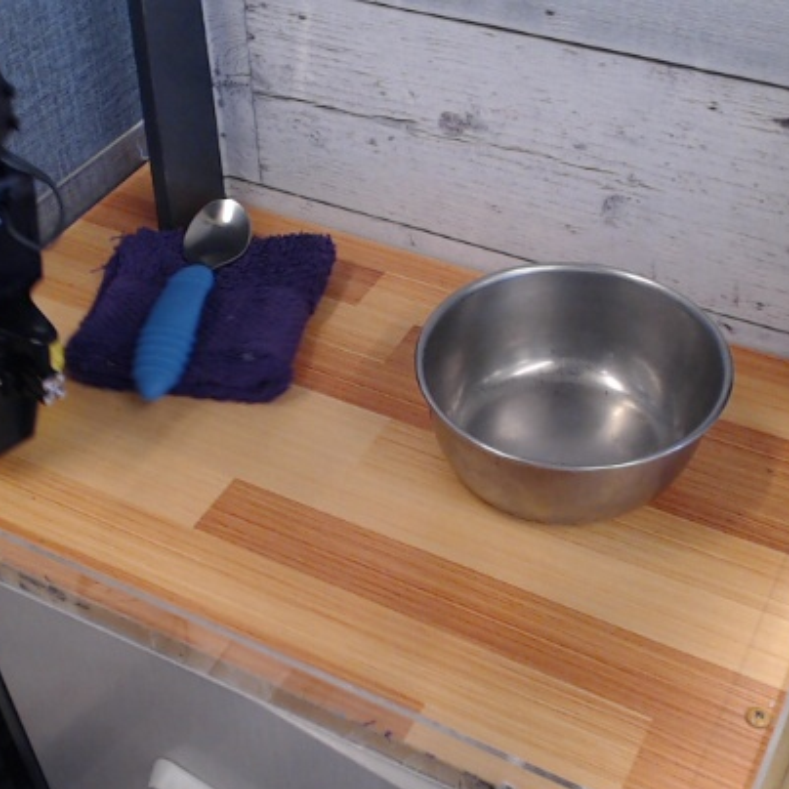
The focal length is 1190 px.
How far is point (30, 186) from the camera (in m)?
0.453
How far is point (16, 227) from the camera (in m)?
0.456
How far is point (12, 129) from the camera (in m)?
0.447
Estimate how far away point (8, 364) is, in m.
0.452
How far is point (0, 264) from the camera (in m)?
0.456
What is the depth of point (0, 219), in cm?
44.7
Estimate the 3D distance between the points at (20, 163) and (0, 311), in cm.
5.8
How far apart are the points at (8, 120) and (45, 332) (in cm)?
8.1
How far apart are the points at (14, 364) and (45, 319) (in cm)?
2.2
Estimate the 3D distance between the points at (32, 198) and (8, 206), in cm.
1.2
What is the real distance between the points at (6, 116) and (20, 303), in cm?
6.9
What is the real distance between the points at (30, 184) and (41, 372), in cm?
7.2
